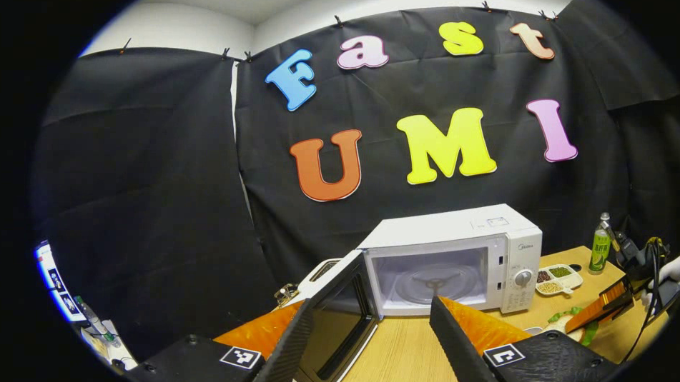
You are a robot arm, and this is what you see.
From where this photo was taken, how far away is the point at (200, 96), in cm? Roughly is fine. Approximately 82 cm
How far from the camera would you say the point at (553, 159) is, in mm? Approximately 571 mm
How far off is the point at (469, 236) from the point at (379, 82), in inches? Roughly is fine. Approximately 30 in
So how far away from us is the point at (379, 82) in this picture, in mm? Approximately 818 mm
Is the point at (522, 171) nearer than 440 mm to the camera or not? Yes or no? No
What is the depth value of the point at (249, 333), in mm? Approximately 90 mm
